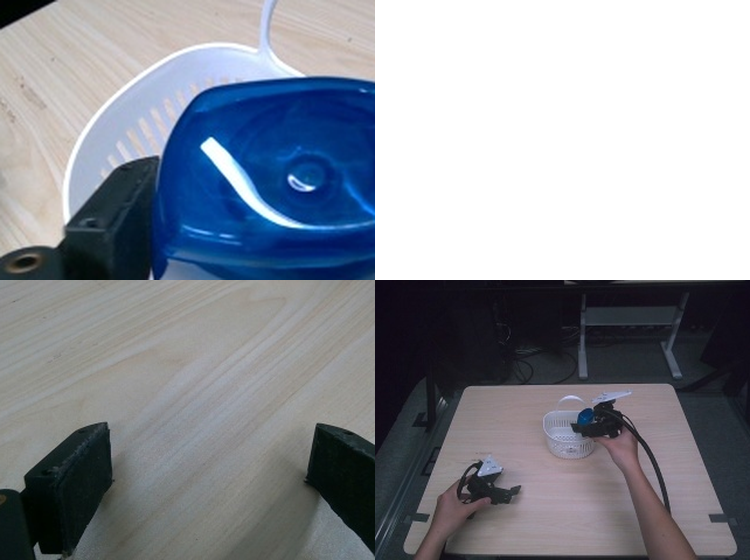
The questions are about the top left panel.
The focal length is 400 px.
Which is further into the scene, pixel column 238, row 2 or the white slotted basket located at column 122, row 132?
It's pixel column 238, row 2.
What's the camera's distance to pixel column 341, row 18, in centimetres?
Looks like 34.1 centimetres.
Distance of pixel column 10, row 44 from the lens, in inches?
Depth: 17.5 inches.
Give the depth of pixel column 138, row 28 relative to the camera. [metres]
It's roughly 0.405 metres from the lens.
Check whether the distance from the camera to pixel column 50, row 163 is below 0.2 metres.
no
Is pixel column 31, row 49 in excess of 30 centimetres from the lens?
yes
